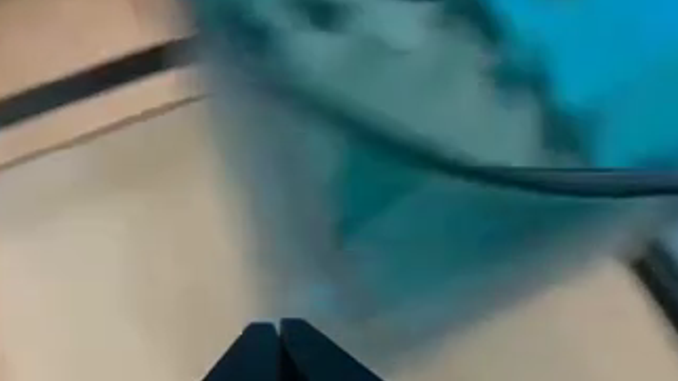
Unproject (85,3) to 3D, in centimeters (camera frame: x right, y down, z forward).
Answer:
(-17.6, -13.1, 45.8)

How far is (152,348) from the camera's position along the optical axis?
35.4 cm

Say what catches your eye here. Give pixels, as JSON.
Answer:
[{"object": "tumbler", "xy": [485, 36]}]

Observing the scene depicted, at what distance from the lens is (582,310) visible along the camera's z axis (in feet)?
1.294

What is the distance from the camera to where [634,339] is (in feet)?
1.279

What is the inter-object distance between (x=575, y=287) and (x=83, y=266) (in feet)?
0.902

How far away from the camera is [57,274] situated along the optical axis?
1.200 feet

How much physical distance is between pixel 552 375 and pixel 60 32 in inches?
14.55

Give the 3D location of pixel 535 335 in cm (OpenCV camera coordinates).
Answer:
(10.3, 7.8, 38.4)

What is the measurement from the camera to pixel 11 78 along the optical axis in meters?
0.424

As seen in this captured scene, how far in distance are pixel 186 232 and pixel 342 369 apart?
1.040ft

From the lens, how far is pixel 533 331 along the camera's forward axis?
0.385 meters

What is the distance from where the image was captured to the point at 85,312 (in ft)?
1.177

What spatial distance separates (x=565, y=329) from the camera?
0.388 meters
